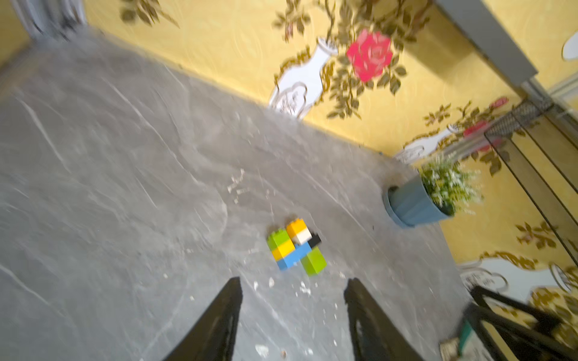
If this photo is mirrored horizontally, which side of the green brick at (314, 262) will the potted plant be on, right or left?
Left.
If the potted plant is struck on the side facing toward the green brick at (314, 262), which way does it get knocked from the camera's view, right or left?
Right.
If I'm setting the green brick at (314, 262) down, will it need less room than the potted plant?
Yes.
